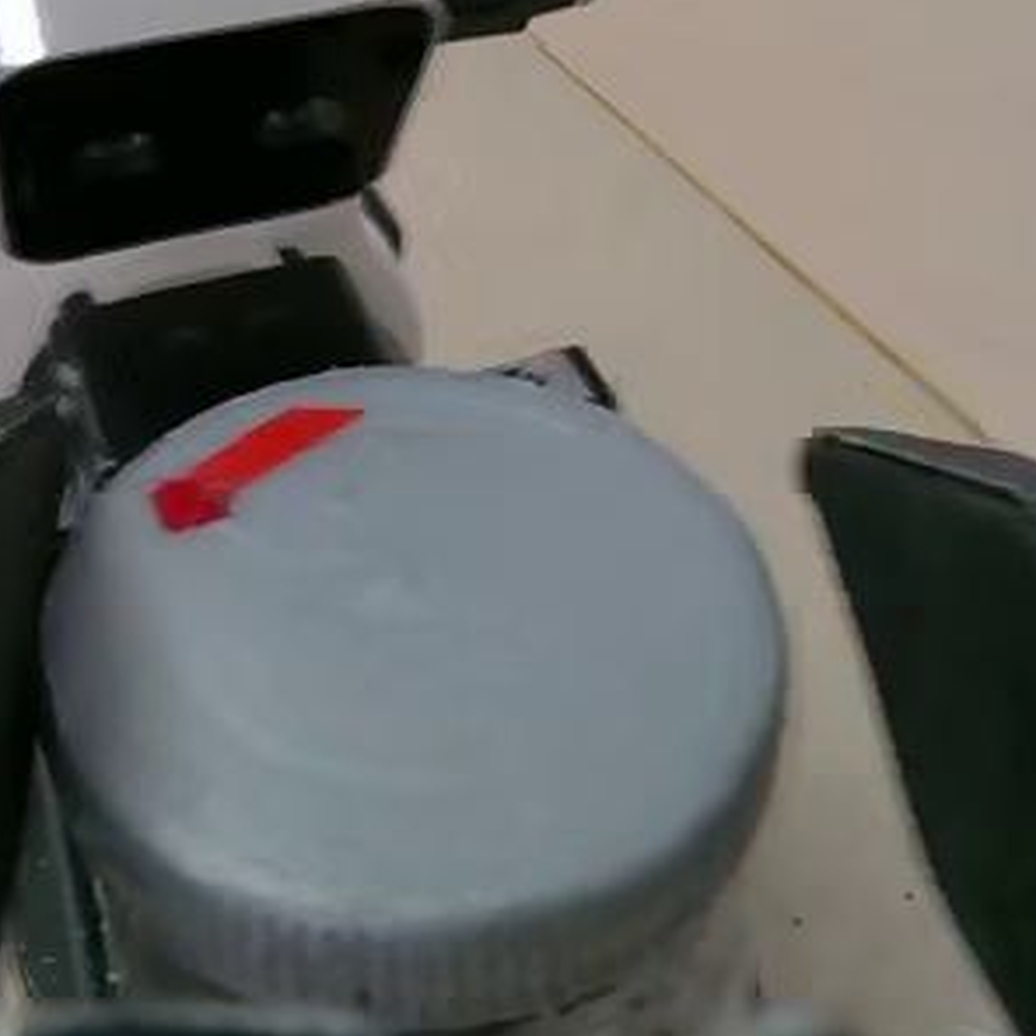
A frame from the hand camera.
The depth of the lid is 8.2 centimetres.
The real width of the lid is roughly 4.5 centimetres.
